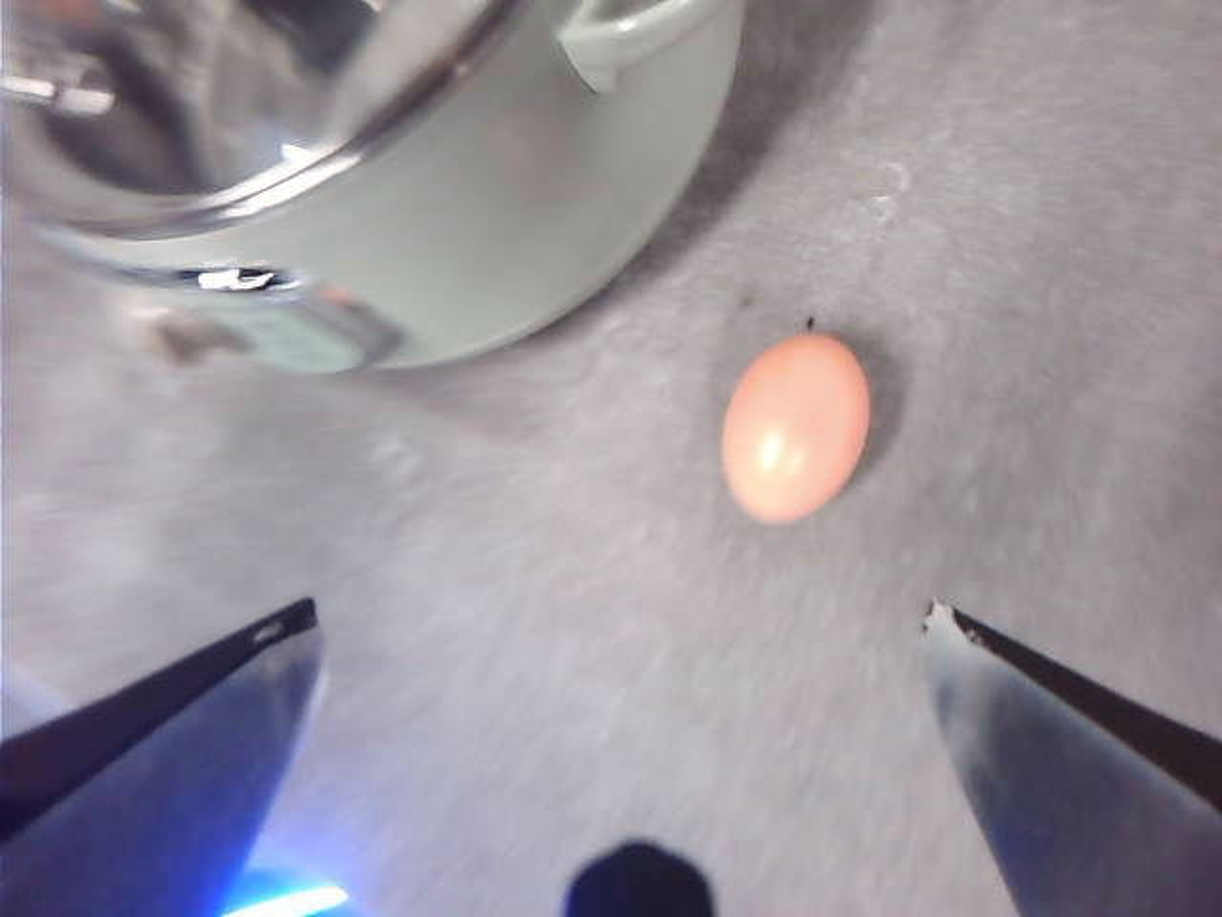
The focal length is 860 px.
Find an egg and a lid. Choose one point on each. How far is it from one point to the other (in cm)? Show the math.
Egg: pixel (795, 428), depth ≈ 25.9 cm
Lid: pixel (159, 115), depth ≈ 31.4 cm
Difference in the image plane ≈ 24.9 cm
Depth difference = 31.4 − 25.9 = 5.5 cm
Straight-line distance = √(difference in the image plane² + depth difference²) = √(24.9² + 5.5²) = 25.5 cm
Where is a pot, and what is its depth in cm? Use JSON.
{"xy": [325, 186], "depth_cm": 20.7}
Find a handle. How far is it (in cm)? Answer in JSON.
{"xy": [600, 46], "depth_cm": 21.1}
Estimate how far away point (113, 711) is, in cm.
9.2
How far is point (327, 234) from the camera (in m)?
0.221
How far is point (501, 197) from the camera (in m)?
0.234
